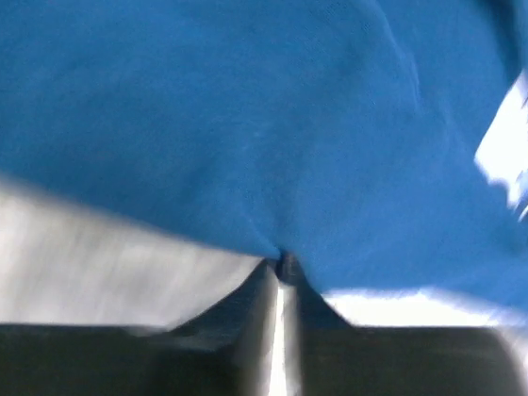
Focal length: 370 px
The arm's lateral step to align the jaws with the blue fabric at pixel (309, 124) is 1.2 cm to the right.
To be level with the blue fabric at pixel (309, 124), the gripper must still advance 4.6 cm.
